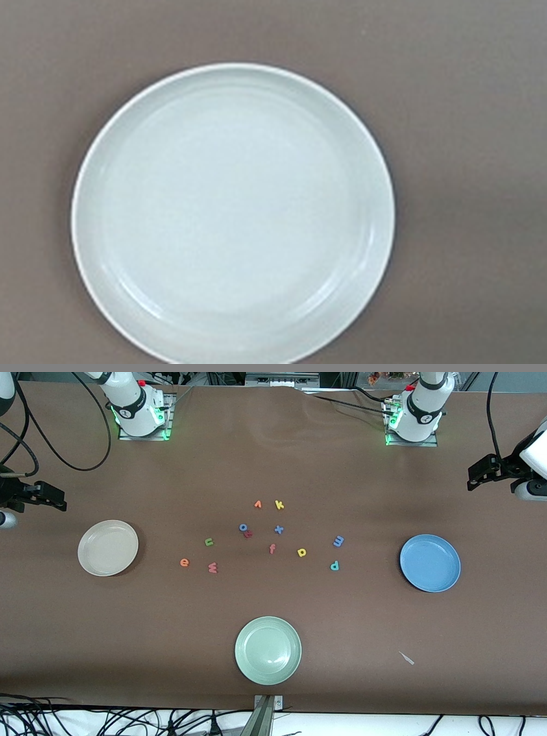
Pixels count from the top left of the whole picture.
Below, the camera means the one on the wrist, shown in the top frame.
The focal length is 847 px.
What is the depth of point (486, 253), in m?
0.545
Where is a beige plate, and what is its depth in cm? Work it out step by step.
Location: (232, 219)
Edge pixels: (70, 219), (395, 219)
Size in the image = 395 - 70 = 325 px
Physical size ≈ 20.0 cm
Depth = focal length × physical size / size in the image = 847 × 20.0 / 325 = 52.1 cm
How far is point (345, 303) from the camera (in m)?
0.537
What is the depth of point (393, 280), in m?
0.550
